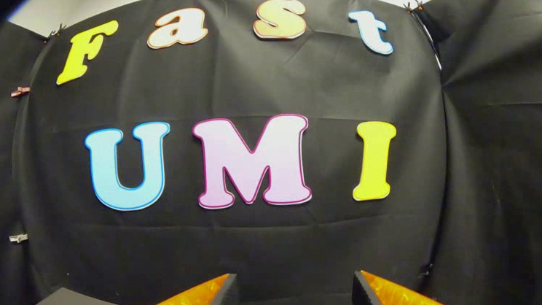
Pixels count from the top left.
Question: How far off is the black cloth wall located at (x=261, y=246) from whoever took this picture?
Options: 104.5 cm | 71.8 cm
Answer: 71.8 cm

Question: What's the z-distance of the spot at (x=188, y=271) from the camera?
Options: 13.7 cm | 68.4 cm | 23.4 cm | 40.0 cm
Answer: 68.4 cm

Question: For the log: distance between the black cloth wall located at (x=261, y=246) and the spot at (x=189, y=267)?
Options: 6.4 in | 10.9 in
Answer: 10.9 in

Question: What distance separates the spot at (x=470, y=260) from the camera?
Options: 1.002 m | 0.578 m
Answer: 0.578 m

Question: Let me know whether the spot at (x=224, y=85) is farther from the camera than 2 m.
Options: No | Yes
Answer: No

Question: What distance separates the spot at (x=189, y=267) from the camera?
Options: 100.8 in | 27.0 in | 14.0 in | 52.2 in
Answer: 27.0 in

